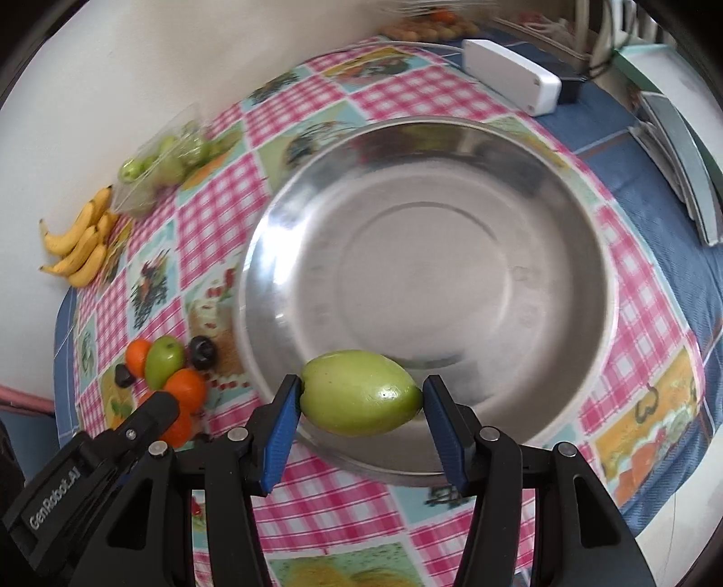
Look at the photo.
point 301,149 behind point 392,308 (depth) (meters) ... 0.06
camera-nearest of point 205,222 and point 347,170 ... point 347,170
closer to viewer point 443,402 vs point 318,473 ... point 443,402
